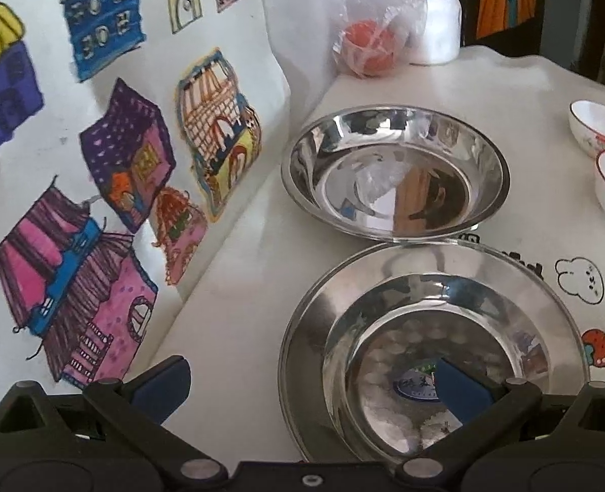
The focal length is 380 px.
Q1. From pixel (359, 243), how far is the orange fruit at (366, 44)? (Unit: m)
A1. The distance is about 0.264 m.

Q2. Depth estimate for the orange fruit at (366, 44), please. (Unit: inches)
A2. 14.9 in from the camera.

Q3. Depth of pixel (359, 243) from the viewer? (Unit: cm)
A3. Its depth is about 24.5 cm.

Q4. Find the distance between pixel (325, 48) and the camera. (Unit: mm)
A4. The depth is 390 mm.

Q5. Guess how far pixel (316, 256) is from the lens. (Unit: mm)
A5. About 243 mm from the camera.

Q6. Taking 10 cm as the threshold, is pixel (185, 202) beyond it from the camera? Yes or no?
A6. Yes

